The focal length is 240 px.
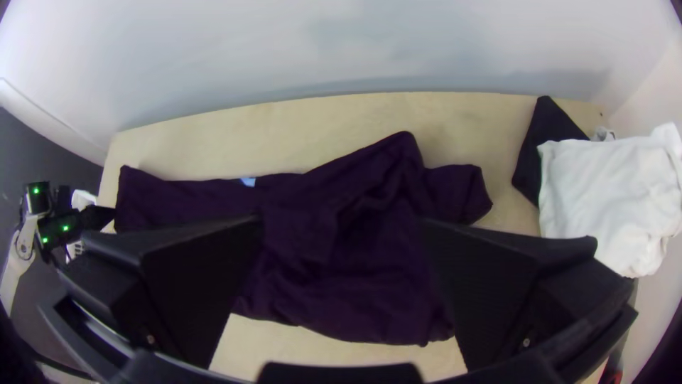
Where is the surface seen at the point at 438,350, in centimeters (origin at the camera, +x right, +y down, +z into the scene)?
(11.1, 21.5, 20.2)

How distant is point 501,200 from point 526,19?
253mm

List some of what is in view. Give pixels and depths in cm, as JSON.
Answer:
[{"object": "shirt", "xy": [334, 227], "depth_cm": 21.5}]

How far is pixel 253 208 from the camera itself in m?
0.30

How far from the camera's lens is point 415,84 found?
1.249 ft

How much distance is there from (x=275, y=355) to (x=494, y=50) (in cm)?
53.1

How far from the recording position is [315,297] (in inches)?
8.79

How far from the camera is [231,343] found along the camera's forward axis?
9.80 inches

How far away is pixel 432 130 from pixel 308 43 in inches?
8.07

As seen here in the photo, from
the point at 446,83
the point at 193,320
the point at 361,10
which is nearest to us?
the point at 193,320

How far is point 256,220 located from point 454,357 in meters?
0.28

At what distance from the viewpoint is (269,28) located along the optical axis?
28.1 cm

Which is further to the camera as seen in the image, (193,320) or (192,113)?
(192,113)

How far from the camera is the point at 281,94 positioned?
417mm

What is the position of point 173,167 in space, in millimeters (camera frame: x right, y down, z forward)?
(-309, 8, 373)

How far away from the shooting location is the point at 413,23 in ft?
0.88

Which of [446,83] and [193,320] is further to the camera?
[446,83]

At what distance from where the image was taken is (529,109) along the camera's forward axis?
0.27 metres
